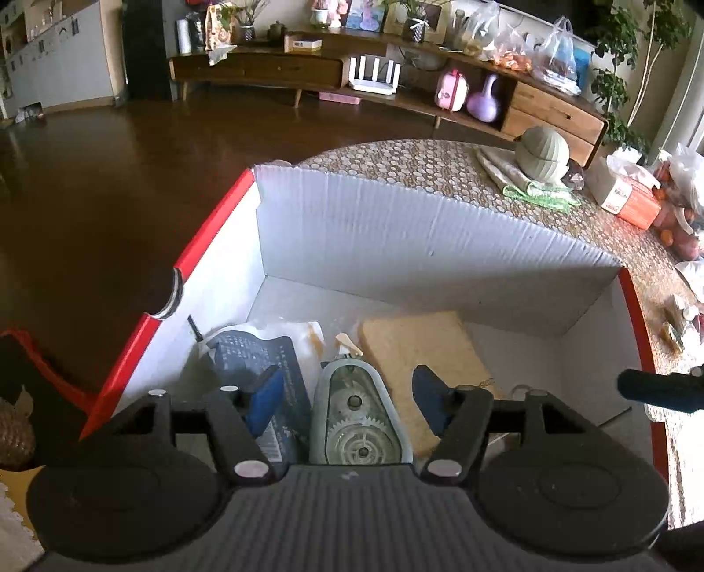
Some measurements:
> Which has the larger distance to the camera, the spot at pixel (496,327) or the spot at pixel (603,306)?
That would be the spot at pixel (496,327).
> Pick the farther one: the spot at pixel (584,422) or the spot at pixel (181,187).
My answer is the spot at pixel (181,187).
> Which is nearer in depth, the spot at pixel (307,354) or the spot at pixel (399,41)?
The spot at pixel (307,354), I think.
